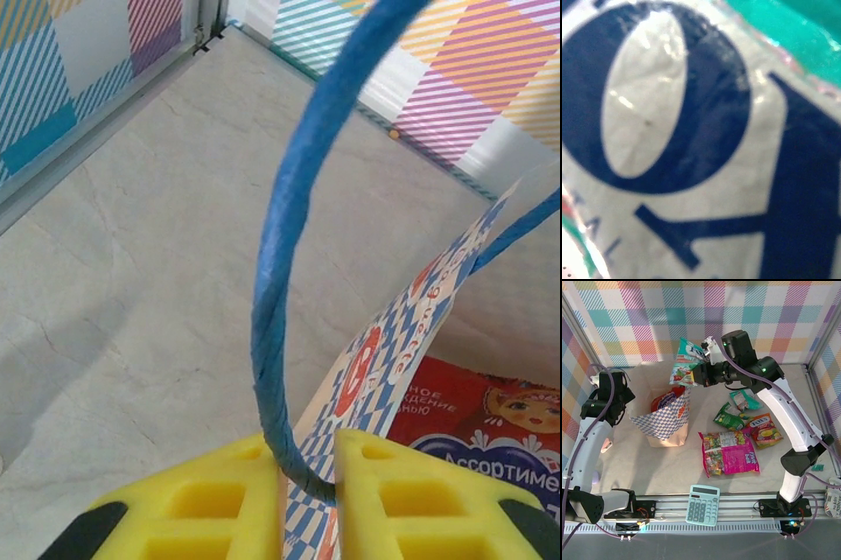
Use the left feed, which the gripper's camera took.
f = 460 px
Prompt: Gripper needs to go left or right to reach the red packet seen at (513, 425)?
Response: right

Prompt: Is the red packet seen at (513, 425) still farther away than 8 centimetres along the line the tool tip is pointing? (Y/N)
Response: Y

